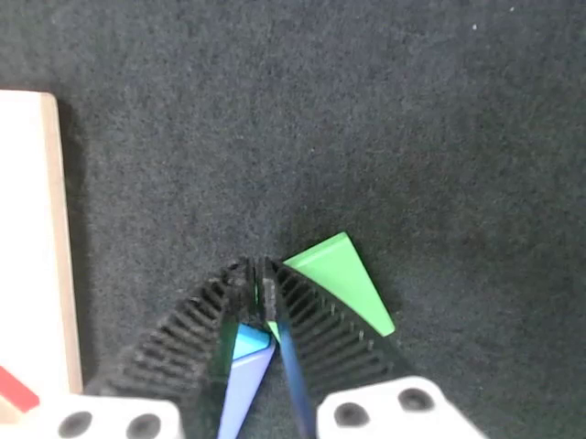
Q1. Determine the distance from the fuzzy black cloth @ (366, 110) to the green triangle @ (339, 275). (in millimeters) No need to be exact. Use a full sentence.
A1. distance from the fuzzy black cloth @ (366, 110) to the green triangle @ (339, 275) is roughly 50 millimetres

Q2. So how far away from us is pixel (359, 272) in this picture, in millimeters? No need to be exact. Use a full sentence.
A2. Along the camera's viewing axis, pixel (359, 272) is 122 millimetres out.

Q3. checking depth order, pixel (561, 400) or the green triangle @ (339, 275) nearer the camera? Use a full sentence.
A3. Of pixel (561, 400) and the green triangle @ (339, 275), the shallower in depth is the green triangle @ (339, 275).

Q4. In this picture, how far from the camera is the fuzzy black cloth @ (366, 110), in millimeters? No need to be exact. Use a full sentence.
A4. From where the picture was taken, the fuzzy black cloth @ (366, 110) is about 124 millimetres away.

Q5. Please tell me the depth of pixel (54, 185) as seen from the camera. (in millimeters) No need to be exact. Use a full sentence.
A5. The distance from the camera to pixel (54, 185) is 130 millimetres.

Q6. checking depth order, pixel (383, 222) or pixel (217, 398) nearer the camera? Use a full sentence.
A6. Between pixel (383, 222) and pixel (217, 398), the one more in the foreground is pixel (217, 398).

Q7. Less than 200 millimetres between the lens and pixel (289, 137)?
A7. Yep.

